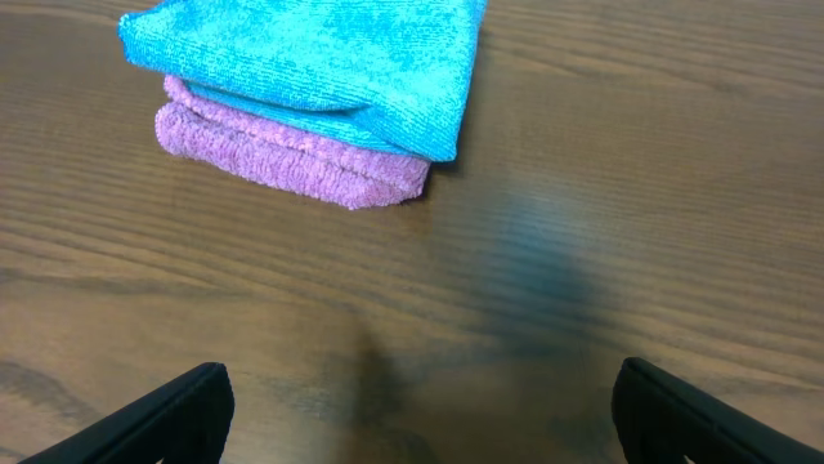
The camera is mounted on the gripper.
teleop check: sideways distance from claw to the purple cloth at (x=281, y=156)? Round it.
left by 7 centimeters
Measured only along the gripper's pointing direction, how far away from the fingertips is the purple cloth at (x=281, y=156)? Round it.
around 14 centimeters
